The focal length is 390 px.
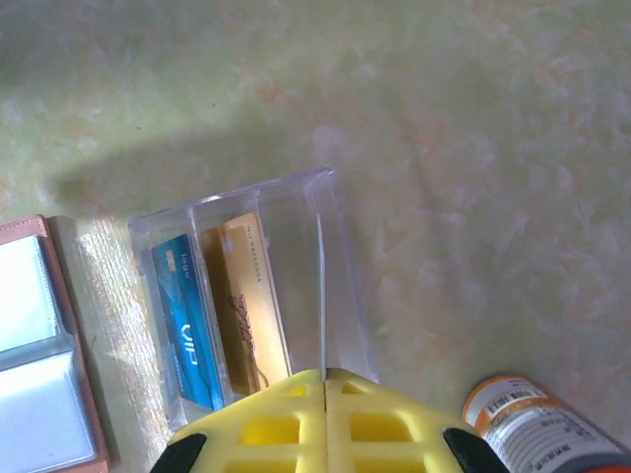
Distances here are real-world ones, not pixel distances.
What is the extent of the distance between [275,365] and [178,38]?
0.645 ft

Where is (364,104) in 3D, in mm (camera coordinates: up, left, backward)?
(76, -28, -221)

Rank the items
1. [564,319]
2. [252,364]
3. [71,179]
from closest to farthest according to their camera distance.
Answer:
[252,364] → [564,319] → [71,179]

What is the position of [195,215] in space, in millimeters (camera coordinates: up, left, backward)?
(10, 55, -178)

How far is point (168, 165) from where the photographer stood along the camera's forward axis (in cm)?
22.9

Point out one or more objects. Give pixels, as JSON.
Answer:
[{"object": "clear plastic tray", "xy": [234, 198]}, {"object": "thin teal credit card", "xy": [321, 297]}]

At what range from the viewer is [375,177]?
0.220 m

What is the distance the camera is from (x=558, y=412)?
16.1 cm

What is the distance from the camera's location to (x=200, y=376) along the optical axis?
19.0cm

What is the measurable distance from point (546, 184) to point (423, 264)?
8.1 centimetres

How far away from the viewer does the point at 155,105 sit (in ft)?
0.755

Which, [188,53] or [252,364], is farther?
[188,53]

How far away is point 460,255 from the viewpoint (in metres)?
0.215

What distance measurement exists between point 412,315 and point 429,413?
152mm

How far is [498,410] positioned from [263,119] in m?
0.195

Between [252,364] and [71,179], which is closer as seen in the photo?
[252,364]

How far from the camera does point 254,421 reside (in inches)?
2.77

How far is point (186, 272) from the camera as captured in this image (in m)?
0.185
